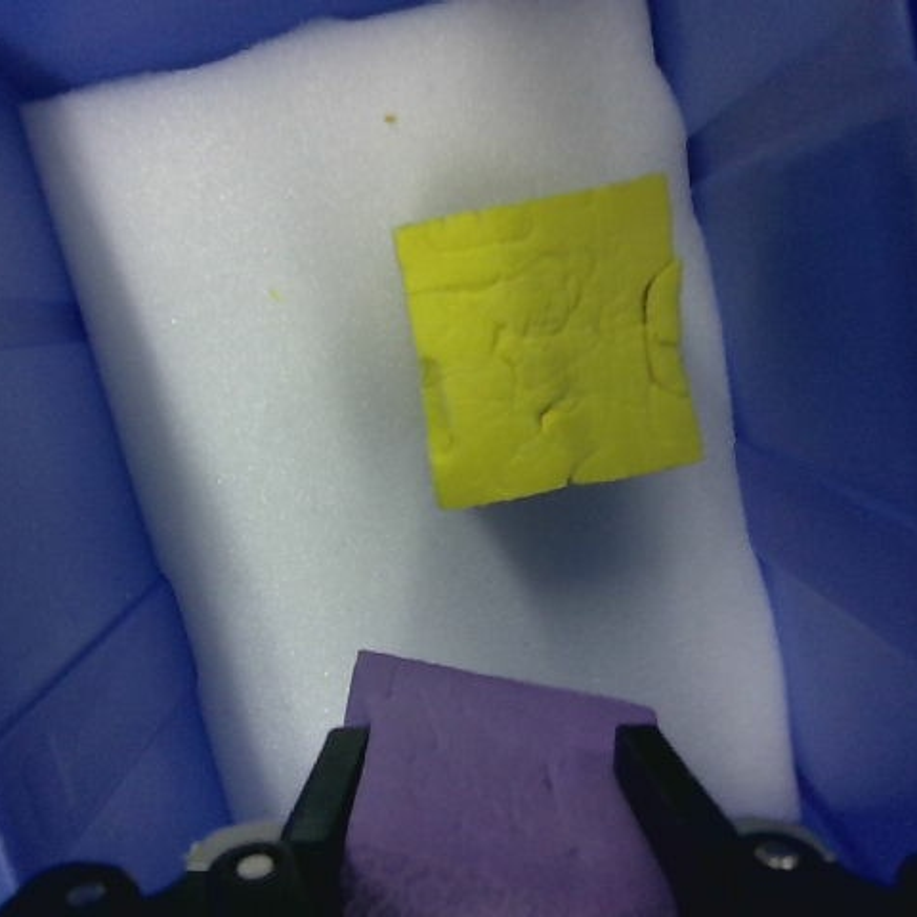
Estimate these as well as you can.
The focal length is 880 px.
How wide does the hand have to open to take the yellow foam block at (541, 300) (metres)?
0.053 m.
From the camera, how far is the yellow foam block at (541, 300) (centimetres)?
18.1 cm.
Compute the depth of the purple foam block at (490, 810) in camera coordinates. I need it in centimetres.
14.1 cm.
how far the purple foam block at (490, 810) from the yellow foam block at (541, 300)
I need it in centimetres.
9.8 cm.
